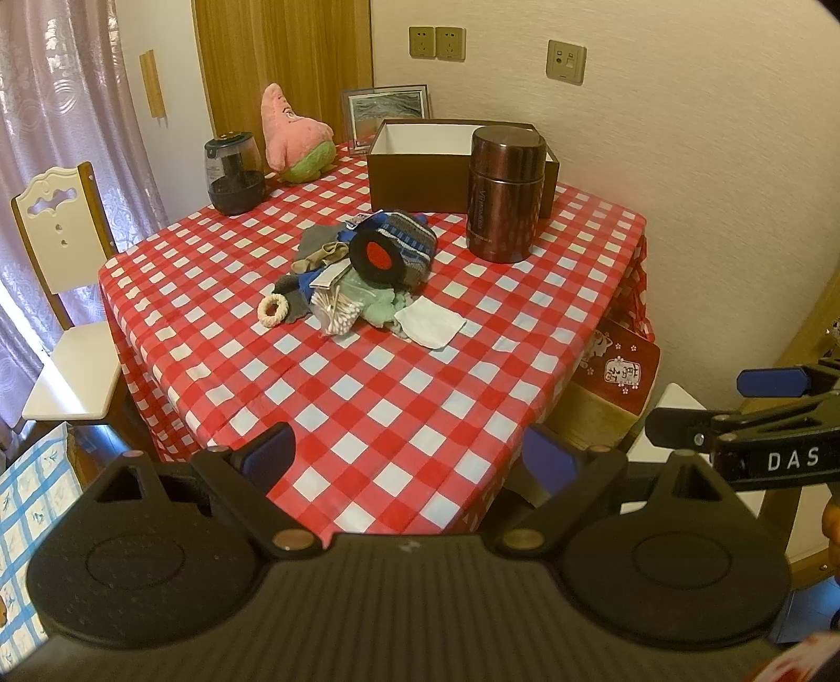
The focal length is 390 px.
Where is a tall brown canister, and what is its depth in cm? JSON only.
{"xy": [504, 194], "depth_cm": 51.5}
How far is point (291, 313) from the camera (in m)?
0.515
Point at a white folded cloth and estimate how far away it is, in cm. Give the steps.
Pixel: (429, 327)
Edges: (400, 310), (453, 336)
Size in the image = √((453 - 400)² + (336 - 310)²) = 59 px
True size ≈ 7.5 cm
Distance = focal length × true size / size in the image = 390 × 7.5 / 59 = 49.6 cm
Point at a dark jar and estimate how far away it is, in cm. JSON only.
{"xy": [234, 176], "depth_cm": 69.5}
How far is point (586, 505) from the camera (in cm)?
6.6
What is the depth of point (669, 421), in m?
0.150
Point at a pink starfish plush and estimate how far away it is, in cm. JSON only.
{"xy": [294, 137], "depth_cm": 74.1}
